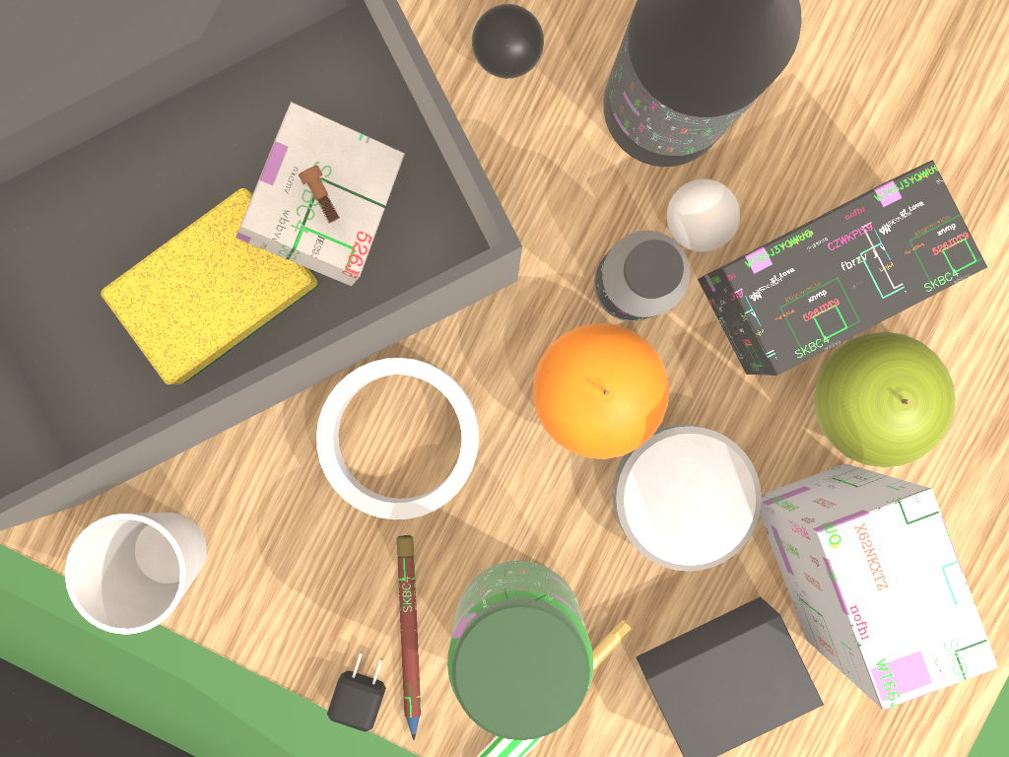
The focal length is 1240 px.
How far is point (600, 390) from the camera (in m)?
0.680
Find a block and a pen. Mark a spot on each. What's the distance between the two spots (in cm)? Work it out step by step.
Block: pixel (729, 680), depth: about 69.9 cm
Pen: pixel (409, 631), depth: about 74.4 cm
Difference in the image plane: about 18.6 cm
Depth difference = 74.4 - 69.9 = 4.5 cm
Distance = sqrt(difference in the image plane^2 + depth difference^2) = sqrt(18.6^2 + 4.5^2) = 19.1 cm
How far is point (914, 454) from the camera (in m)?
0.696
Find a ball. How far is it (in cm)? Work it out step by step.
Pixel: (507, 40)
Edges: (472, 41), (543, 41)
Span in the image = 543 - 472 = 71 px
Physical span: about 4.1 cm
Distance from the camera = focal length * physical span / span in the image = 1240 * 4.1 / 71 = 71.6 cm
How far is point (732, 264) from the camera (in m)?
0.665
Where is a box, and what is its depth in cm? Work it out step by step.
Pixel: (348, 186)
Edges: (295, 261), (349, 128)
Span in the image = sqrt((349 - 295)^2 + (261 - 128)^2) = 144 px
Physical span: about 8.5 cm
Distance from the camera = focal length * physical span / span in the image = 1240 * 8.5 / 144 = 73.2 cm
